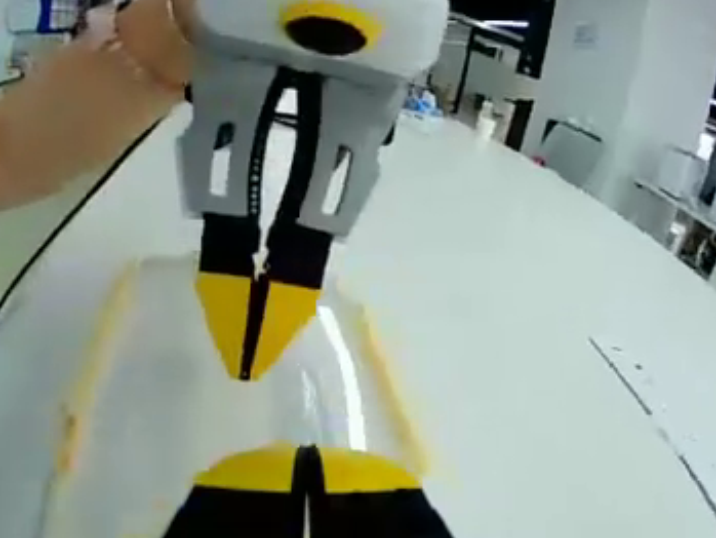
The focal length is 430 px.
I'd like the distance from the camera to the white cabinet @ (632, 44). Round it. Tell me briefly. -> About 220 centimetres from the camera.
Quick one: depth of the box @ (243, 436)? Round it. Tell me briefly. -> It's 23 centimetres away.
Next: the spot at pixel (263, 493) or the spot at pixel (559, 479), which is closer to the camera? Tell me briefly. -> Should be the spot at pixel (263, 493).
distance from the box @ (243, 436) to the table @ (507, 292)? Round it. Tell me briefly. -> It's about 35 centimetres.
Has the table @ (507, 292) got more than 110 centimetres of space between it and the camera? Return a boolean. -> false
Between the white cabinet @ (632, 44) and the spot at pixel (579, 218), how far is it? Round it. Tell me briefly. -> Best guess: 238 centimetres.
